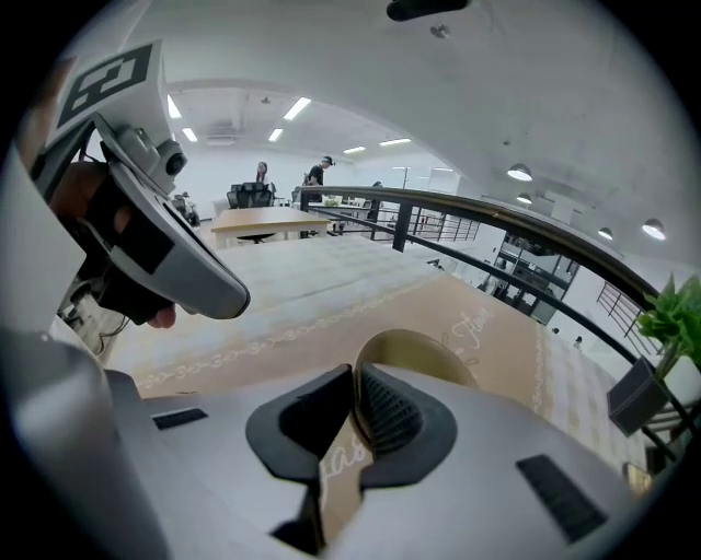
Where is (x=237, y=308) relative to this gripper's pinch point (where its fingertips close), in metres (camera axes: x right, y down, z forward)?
(-0.061, -0.038, -0.025)

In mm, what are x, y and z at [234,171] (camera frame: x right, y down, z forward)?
(-3594, -3280, 3665)

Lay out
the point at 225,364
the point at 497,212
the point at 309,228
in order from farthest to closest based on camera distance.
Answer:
the point at 309,228, the point at 497,212, the point at 225,364

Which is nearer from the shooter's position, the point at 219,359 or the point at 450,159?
the point at 219,359

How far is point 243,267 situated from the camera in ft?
1.226

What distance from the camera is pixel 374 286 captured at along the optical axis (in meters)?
0.369

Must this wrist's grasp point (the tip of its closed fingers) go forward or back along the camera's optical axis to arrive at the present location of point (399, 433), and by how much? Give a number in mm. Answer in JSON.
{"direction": "back", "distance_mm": 44}

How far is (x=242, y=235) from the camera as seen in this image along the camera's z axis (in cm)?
87.3

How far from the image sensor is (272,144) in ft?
12.240

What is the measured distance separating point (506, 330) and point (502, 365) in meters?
0.116

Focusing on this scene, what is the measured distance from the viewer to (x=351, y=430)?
0.426ft

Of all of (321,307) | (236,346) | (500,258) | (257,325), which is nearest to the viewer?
(236,346)

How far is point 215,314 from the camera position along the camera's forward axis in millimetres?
73

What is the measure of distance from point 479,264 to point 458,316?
0.429 m

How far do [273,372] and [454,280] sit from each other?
495 millimetres

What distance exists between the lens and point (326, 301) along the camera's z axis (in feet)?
0.982

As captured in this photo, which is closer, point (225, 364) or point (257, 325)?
point (225, 364)

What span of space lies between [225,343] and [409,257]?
0.570m

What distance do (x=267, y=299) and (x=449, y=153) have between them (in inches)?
165.15

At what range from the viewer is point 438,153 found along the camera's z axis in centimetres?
268.3

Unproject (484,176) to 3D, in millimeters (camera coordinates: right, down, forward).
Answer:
(3495, -2902, 3394)

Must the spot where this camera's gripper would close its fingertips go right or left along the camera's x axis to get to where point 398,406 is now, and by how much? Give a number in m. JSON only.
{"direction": "right", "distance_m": 0.027}

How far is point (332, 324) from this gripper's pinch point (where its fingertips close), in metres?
0.147

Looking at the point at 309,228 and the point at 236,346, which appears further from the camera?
the point at 309,228

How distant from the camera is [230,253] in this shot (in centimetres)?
44.5

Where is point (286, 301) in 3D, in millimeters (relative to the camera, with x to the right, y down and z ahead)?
(-127, 35, 283)

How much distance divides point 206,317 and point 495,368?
0.465 m
